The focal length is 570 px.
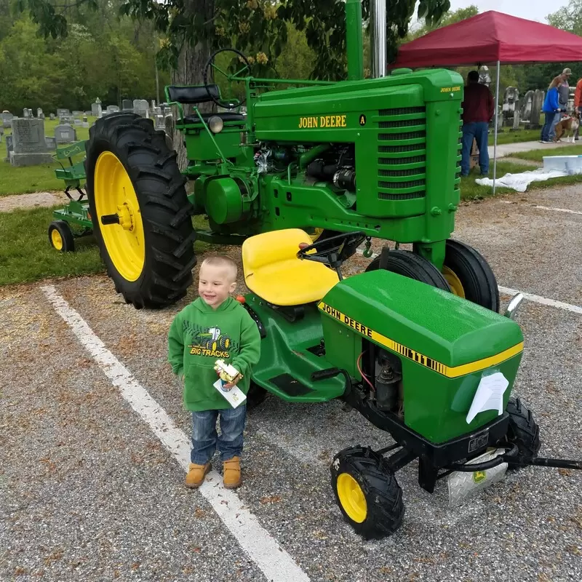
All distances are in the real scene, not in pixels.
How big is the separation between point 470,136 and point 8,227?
7700 mm

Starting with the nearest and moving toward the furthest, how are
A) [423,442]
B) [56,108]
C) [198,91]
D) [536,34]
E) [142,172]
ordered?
[423,442], [142,172], [198,91], [536,34], [56,108]

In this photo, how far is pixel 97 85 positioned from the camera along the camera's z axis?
172 ft

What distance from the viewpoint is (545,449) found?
2.65 meters

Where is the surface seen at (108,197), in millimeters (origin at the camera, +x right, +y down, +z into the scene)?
(-1597, -816, 4949)

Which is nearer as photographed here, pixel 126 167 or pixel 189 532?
pixel 189 532

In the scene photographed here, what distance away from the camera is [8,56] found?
47.8 meters

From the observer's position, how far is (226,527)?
2.22m

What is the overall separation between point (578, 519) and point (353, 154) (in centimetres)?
240

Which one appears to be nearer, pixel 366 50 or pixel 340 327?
pixel 340 327

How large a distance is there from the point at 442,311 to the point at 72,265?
450 centimetres

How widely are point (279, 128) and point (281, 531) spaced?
2804mm

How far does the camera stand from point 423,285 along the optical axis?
235 cm

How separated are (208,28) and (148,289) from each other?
4.00 meters

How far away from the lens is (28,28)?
50.7 m

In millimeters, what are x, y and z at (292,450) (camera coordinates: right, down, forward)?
(9, 761, 2701)

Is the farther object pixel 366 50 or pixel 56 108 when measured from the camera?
pixel 56 108

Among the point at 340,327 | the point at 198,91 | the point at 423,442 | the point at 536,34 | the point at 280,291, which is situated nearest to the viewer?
the point at 423,442

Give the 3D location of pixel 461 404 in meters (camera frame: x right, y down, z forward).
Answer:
(0.59, 0.39, 1.96)

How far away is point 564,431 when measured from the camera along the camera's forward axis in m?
2.79

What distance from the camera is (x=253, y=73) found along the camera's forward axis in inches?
277

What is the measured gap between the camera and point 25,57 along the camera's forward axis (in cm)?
4653

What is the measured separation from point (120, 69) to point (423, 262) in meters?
57.4
